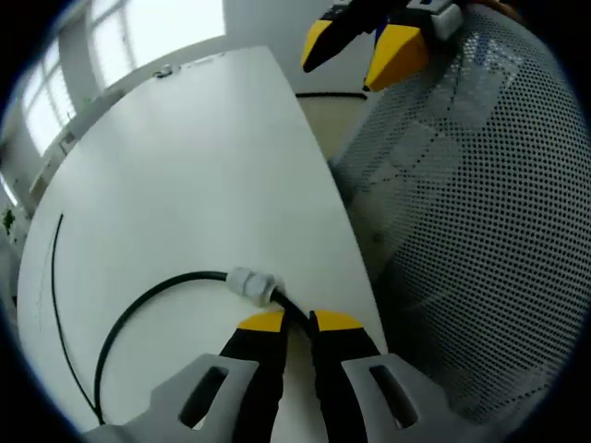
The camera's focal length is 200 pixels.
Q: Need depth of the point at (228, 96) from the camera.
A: around 0.340 m
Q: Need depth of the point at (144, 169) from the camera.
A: around 0.213 m
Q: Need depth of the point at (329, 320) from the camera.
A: around 0.093 m
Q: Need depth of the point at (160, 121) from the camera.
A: around 0.307 m
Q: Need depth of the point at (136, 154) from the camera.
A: around 0.240 m
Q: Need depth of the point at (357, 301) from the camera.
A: around 0.127 m
